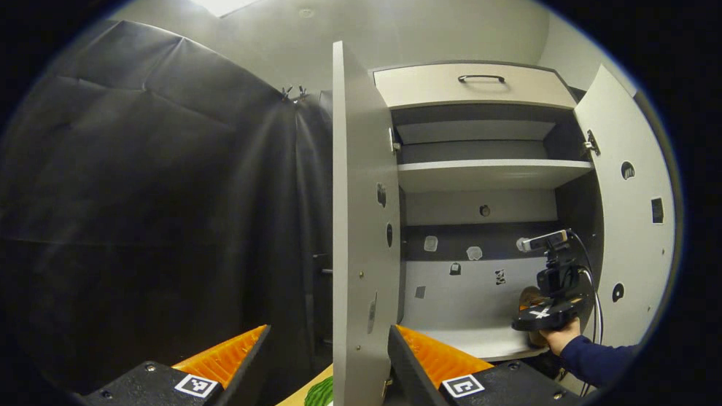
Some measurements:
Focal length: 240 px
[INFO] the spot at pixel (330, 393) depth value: 20.2 inches
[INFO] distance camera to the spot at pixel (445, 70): 18.5 inches
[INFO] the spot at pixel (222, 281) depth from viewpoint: 20.6 inches
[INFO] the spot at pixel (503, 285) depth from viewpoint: 20.9 inches
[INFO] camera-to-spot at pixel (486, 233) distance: 22.3 inches
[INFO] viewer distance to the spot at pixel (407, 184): 22.6 inches
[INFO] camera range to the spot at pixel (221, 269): 20.8 inches
